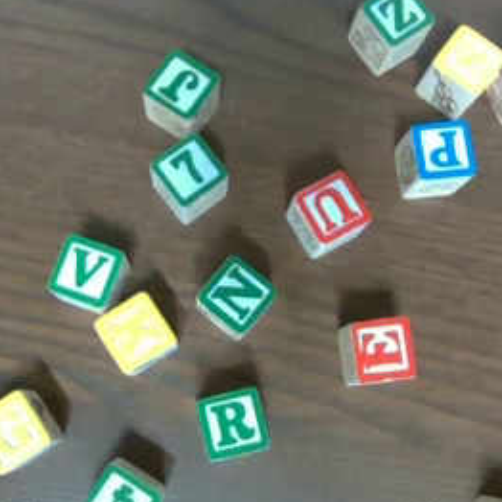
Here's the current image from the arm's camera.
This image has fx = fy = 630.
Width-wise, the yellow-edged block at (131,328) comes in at 2.9 cm.
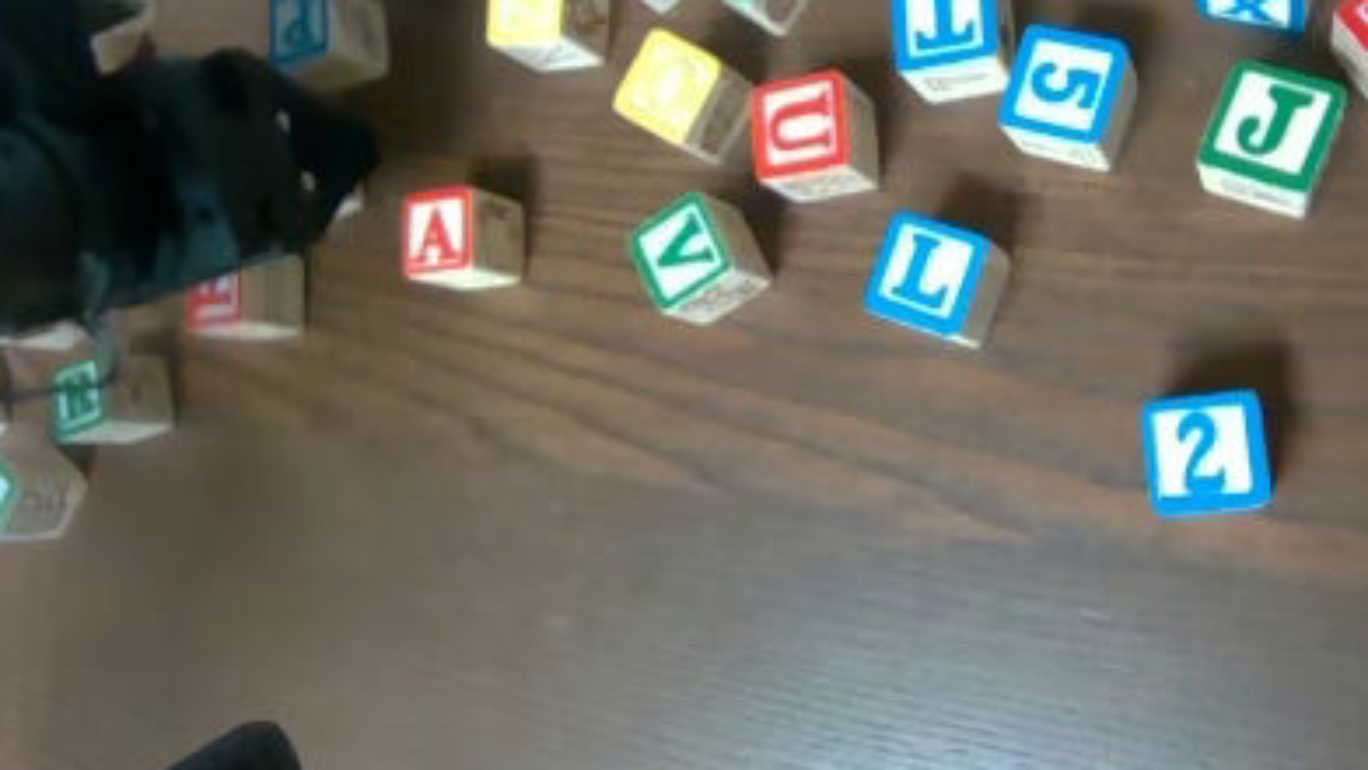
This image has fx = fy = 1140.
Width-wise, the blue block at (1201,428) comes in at 2.9 cm.
